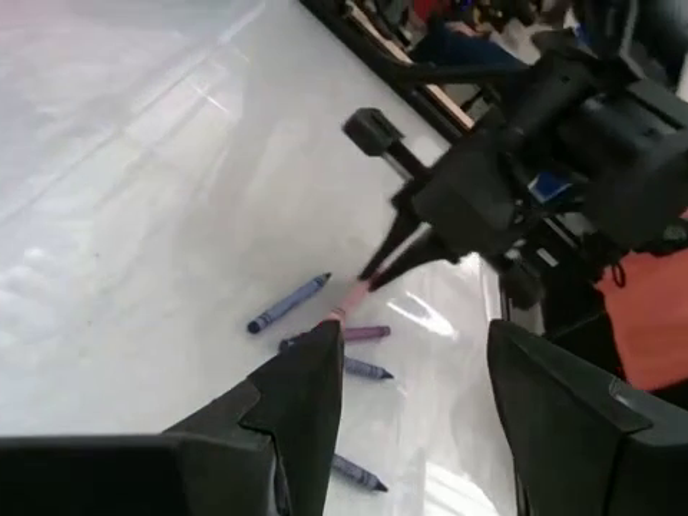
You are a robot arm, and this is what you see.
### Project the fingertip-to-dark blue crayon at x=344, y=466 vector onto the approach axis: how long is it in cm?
13.2 cm

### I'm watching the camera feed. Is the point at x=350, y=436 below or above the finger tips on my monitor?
below

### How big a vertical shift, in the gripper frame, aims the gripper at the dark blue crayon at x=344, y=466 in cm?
down: 16.3 cm

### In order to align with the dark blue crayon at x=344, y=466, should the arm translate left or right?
left

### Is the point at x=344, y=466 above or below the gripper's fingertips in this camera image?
below

